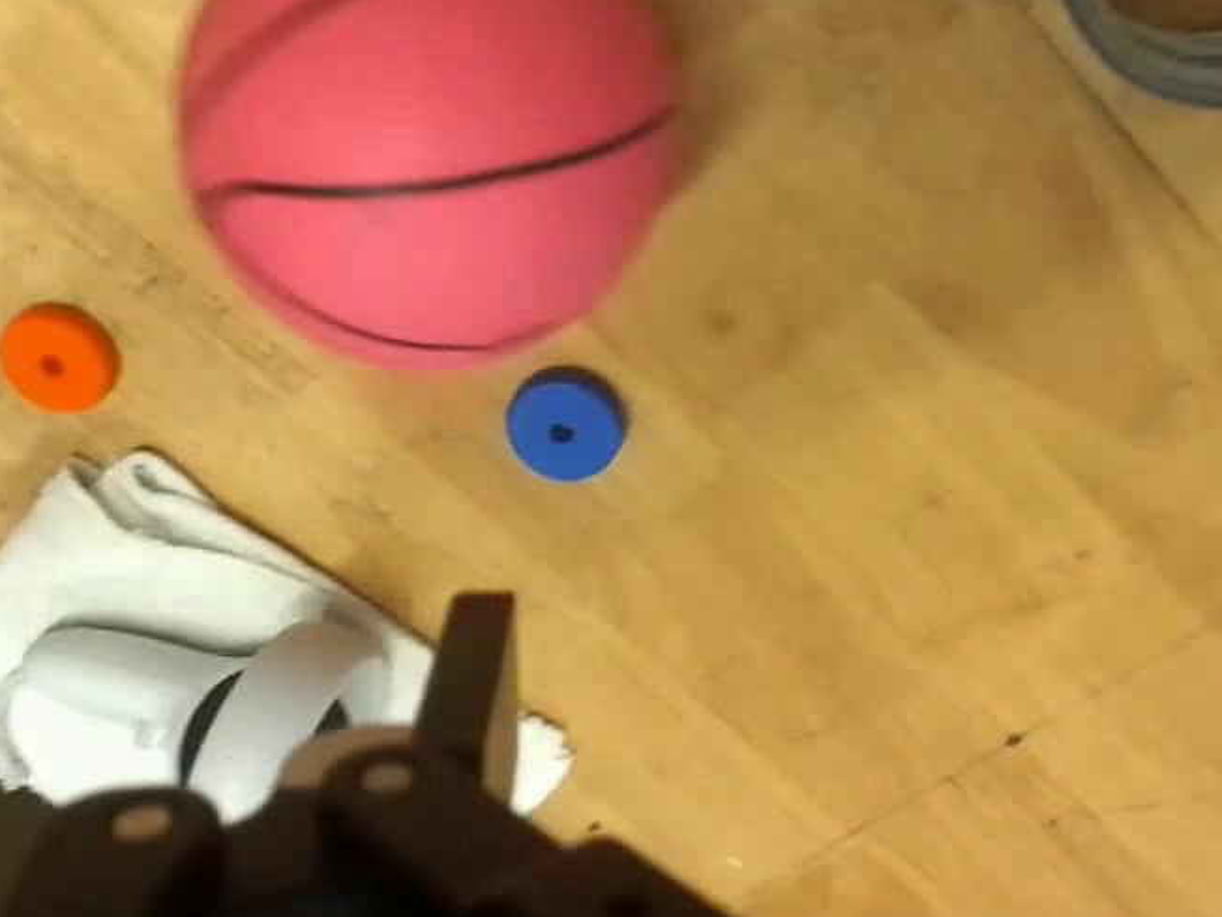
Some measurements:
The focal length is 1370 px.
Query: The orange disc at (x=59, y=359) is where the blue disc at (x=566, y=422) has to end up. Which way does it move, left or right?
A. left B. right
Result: A. left
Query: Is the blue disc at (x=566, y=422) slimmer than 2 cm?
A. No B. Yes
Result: A. No
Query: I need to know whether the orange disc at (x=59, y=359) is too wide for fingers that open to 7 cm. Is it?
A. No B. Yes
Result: A. No
